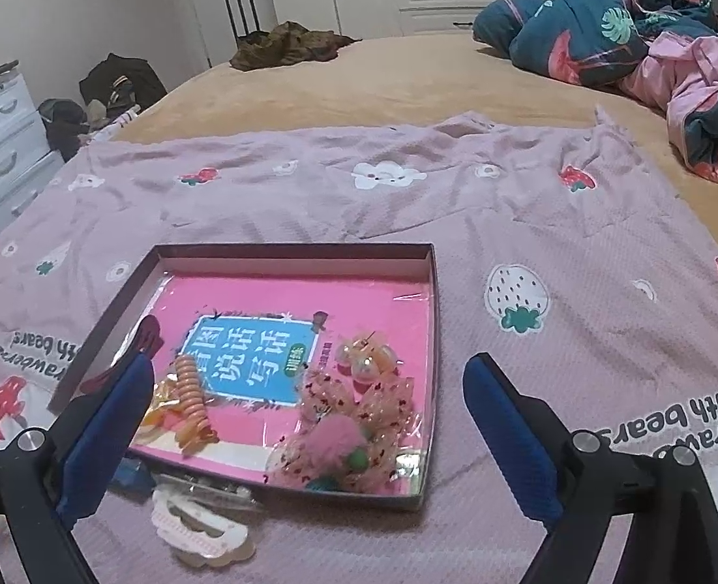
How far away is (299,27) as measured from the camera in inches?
51.19

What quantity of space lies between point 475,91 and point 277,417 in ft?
2.687

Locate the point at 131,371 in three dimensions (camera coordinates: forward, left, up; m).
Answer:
(0.095, 0.061, -0.023)

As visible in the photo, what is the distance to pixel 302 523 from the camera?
0.761 feet

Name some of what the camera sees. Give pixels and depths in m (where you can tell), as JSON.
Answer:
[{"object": "shallow box tray", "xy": [293, 252], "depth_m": 0.391}, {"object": "cream scalloped clip card", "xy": [200, 534], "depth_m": 0.206}, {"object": "orange spiral hair tie", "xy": [190, 397]}, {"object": "pink pom-pom", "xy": [335, 442], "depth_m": 0.223}]

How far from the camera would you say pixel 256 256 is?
0.400 m

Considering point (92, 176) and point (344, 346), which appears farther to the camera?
point (92, 176)

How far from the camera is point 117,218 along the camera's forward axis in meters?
0.523

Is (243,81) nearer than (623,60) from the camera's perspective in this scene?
No

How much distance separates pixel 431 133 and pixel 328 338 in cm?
36.8

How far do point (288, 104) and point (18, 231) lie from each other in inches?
25.91

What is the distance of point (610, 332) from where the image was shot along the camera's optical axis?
29.3 centimetres

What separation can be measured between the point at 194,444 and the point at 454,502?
195 millimetres

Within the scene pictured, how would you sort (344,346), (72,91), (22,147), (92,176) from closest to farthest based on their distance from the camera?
(344,346)
(92,176)
(22,147)
(72,91)

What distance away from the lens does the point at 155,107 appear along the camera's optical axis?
1.044 metres

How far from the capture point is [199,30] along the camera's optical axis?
8.799 ft

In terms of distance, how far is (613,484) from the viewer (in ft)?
0.195

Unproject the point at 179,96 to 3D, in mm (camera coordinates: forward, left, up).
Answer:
(1112, 586, 642)
